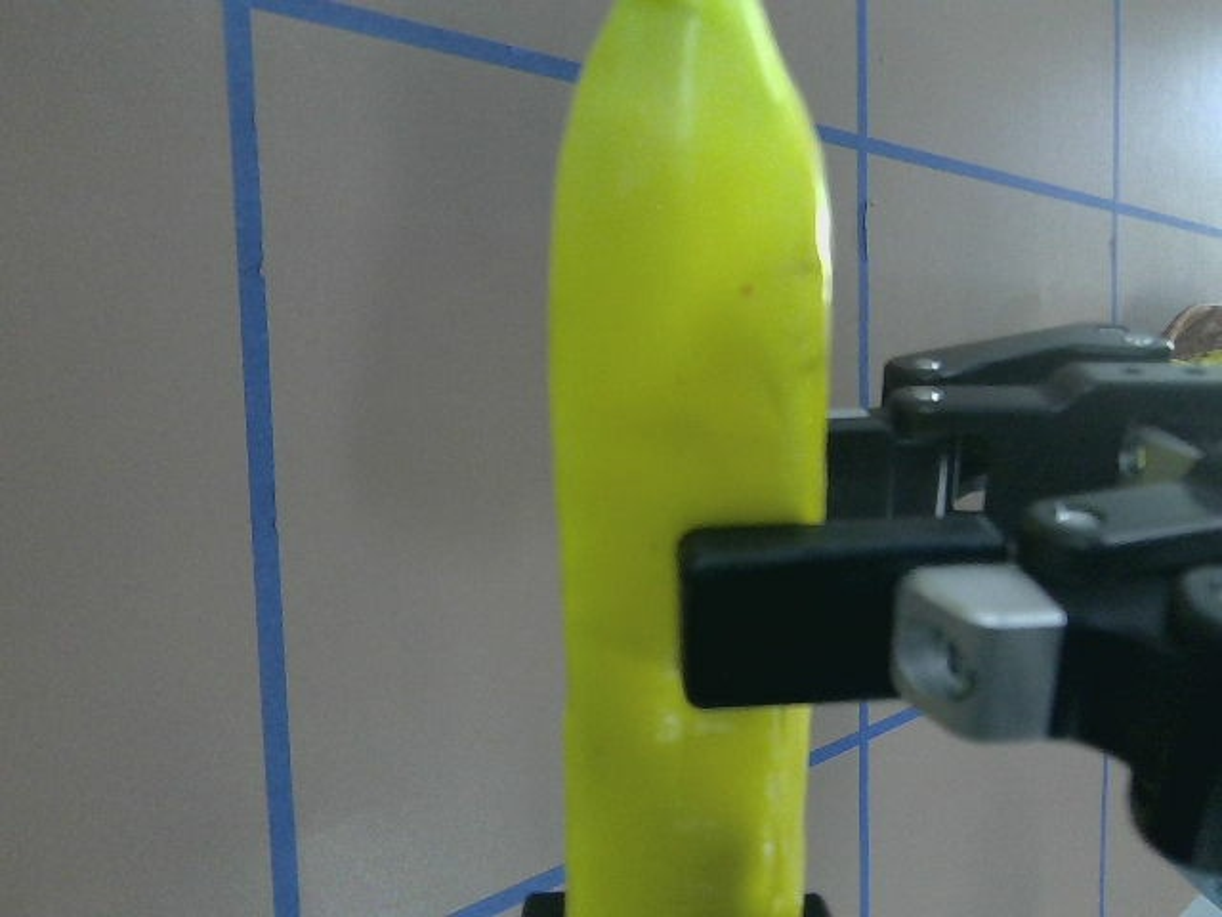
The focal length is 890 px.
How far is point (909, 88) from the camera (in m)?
0.600
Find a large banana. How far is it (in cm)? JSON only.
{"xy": [690, 243], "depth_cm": 11.0}
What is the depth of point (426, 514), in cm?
38.9
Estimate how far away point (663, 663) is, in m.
0.122
